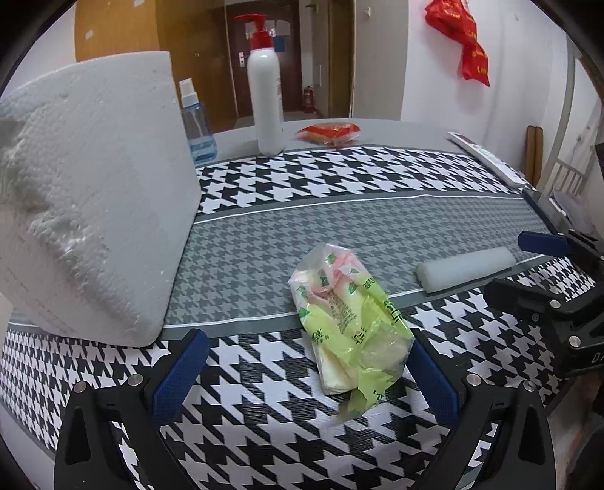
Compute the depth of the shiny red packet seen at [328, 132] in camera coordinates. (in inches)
Maybe 11.2 inches.
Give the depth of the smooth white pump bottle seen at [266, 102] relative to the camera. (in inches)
Its depth is about 8.8 inches.
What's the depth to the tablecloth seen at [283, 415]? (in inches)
The tablecloth seen at [283, 415] sits about 3.9 inches away.
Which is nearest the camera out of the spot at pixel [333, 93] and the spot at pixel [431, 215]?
That would be the spot at pixel [431, 215].
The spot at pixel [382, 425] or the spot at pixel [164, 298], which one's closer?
The spot at pixel [382, 425] is closer.
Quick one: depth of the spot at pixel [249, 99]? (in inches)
It's 112.8 inches away.
